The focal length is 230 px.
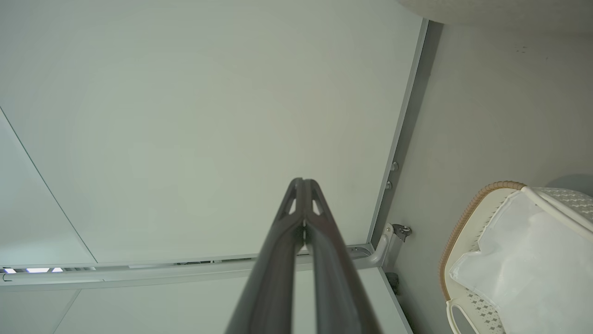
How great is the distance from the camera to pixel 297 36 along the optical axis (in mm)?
604

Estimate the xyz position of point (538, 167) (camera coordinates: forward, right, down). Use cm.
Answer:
(42.3, 46.6, -2.9)

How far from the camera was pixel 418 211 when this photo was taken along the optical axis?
0.82m

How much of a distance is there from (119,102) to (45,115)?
0.21 m

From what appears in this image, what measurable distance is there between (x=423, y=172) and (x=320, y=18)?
57.7cm

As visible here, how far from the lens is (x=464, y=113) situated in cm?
59.9

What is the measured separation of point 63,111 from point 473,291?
3.622ft

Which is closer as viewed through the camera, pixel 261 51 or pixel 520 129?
pixel 520 129

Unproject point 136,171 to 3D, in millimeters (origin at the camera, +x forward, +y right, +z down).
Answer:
(720, -520, -36)

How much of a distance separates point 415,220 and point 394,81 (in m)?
0.49

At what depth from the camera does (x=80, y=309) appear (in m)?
0.77

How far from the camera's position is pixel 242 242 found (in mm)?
966

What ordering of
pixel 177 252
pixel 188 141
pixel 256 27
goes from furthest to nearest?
pixel 177 252 → pixel 188 141 → pixel 256 27

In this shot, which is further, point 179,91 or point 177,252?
point 177,252

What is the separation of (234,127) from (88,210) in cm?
60.5

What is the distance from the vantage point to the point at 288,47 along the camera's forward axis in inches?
24.31

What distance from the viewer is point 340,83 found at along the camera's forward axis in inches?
26.79

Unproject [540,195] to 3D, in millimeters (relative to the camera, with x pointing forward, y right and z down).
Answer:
(284, 316, 17)

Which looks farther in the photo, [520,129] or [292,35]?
[292,35]

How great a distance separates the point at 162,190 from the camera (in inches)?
30.41

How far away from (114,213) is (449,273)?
3.382ft

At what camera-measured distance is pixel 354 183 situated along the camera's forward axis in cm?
89.0

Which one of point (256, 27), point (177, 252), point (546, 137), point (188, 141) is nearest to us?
point (546, 137)
